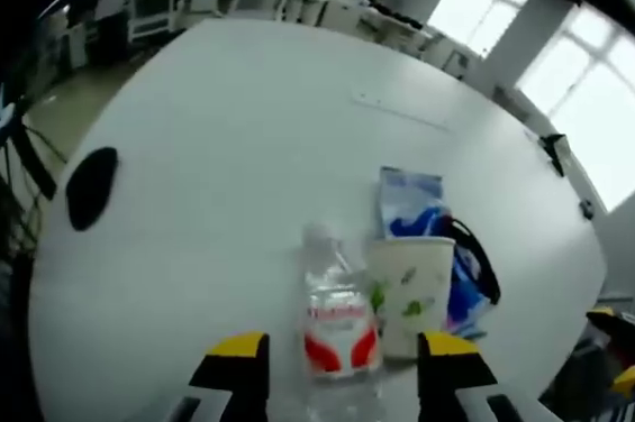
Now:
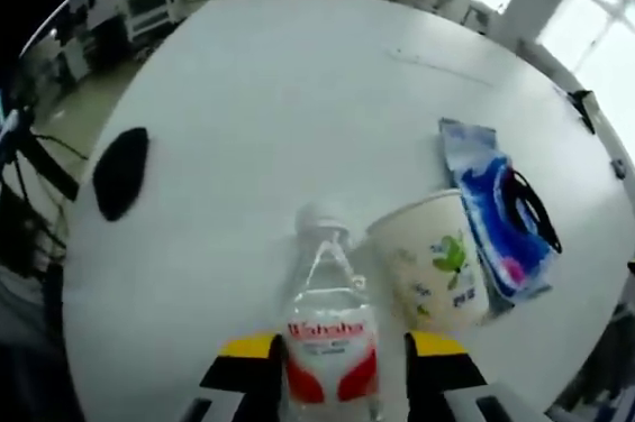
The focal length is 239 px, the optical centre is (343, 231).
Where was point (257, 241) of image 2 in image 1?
[194, 269]
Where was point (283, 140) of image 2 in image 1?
[230, 179]
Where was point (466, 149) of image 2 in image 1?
[404, 197]
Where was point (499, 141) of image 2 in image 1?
[445, 189]
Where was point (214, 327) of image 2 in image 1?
[151, 336]
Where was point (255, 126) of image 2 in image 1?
[209, 162]
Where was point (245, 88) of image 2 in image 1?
[209, 123]
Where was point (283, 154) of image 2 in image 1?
[228, 192]
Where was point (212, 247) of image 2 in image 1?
[158, 268]
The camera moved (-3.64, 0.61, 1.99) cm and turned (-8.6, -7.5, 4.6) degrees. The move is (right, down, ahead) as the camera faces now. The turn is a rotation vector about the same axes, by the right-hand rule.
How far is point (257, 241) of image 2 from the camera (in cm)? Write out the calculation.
Same point in image 1: (194, 269)
Lens distortion: too large to triangulate
Estimated depth ≈ 16.9 cm
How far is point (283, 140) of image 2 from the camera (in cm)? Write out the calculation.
Same point in image 1: (230, 179)
Lens distortion: too large to triangulate
Estimated depth ≈ 20.8 cm
